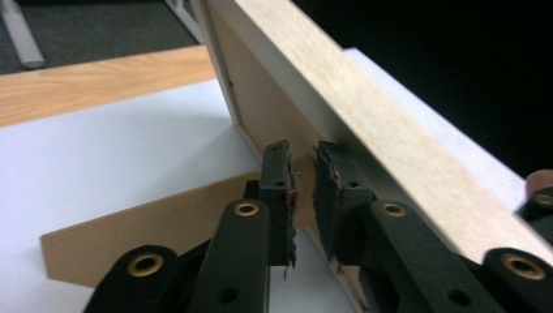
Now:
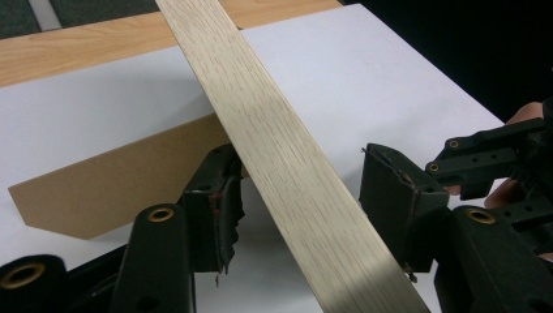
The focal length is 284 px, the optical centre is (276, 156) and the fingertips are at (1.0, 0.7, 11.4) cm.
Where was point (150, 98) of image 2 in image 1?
[173, 136]
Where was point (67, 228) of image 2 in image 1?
[97, 279]
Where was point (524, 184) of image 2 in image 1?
out of view
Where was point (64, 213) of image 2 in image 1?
[99, 263]
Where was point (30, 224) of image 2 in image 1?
[53, 277]
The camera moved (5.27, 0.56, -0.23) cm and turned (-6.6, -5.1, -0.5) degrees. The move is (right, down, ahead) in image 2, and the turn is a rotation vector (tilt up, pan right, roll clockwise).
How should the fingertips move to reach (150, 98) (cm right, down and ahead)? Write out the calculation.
Match in image 1: (173, 136)
Lens distortion: small
With the camera's turn undone = (173, 136) rotated by (6.6, 5.1, 0.5) degrees = (200, 103)
Disparity in x = 200 - 150 = 50 px
Pixels from centre = 200 - 276 = -76 px
Depth = (focal length * move right - pixels from centre * move ahead) / disparity = (284 * 5.27 - (-76) * (-0.23)) / 50 = (1496.68 - 17.48) / 50 = 1479.2 / 50 = 29.6 cm
Right of the camera = (x - centre x) * depth / focal length = (150 - 276) * 29.6 / 284 = -13.1 cm
Down from the camera = (y - centre y) * depth / focal length = (98 - 156) * 29.6 / 284 = -6.0 cm
Offset = (right, down, depth) - fingertips = (-13.1, -6.0, 29.6) - (1.0, 0.7, 11.4) = (-14.1, -6.7, 18.2) cm
Between the fingers? no
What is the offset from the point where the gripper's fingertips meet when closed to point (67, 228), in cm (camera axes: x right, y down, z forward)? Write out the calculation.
Match in image 1: (97, 279)
Lens distortion: small
With the camera's turn undone = (97, 279) rotated by (6.6, 5.1, 0.5) degrees = (136, 236)
Disparity in x = 136 - 67 = 69 px
Pixels from centre = 136 - 276 = -140 px
Depth = (focal length * move right - pixels from centre * move ahead) / disparity = (284 * 5.27 - (-140) * (-0.23)) / 69 = (1496.68 - 32.2) / 69 = 1464.48 / 69 = 21.2 cm
Right of the camera ≈ -15.8 cm
Down from the camera ≈ 5.5 cm
Offset = (right, down, depth) - fingertips = (-15.8, 5.5, 21.2) - (1.0, 0.7, 11.4) = (-16.8, 4.8, 9.8) cm
Between the fingers? no
